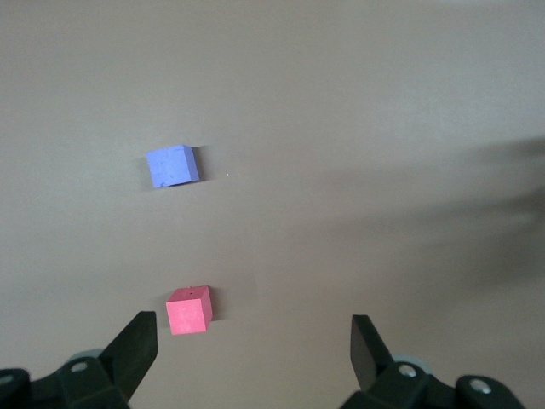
Does the camera see the point at (403, 295) at a greater distance than the purple cube @ (173, 164)?
[A] Yes [B] No
Answer:
[A]
ok so the point at (54, 230) and the point at (389, 388), which one is further away from the camera in this shot
[A] the point at (389, 388) [B] the point at (54, 230)
Answer:
[B]
At what distance from the camera does the point at (462, 65) appear?
[A] 288 mm [B] 560 mm
Answer:
[B]
the depth at the point at (235, 180)?
[A] 583 mm [B] 1246 mm
Answer:
[A]
Tell me how far into the scene the point at (53, 216) sits, measured from the camera.
[A] 322 mm [B] 590 mm
Answer:
[B]
I need the actual distance from the point at (462, 65) to the purple cube @ (173, 164), not the on-screen one.
[A] 1117 mm [B] 238 mm [C] 515 mm [D] 110 mm
Answer:
[C]
